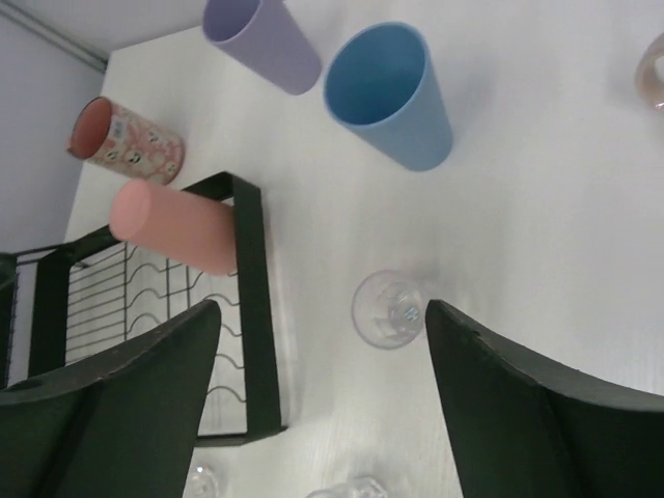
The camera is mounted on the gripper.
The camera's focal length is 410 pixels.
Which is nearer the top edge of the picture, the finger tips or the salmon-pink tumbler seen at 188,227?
The salmon-pink tumbler seen at 188,227 is nearer the top of the picture than the finger tips.
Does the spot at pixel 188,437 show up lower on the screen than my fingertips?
Yes.
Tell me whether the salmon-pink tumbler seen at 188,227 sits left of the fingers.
Yes
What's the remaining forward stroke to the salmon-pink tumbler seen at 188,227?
About 19.8 cm along the axis.
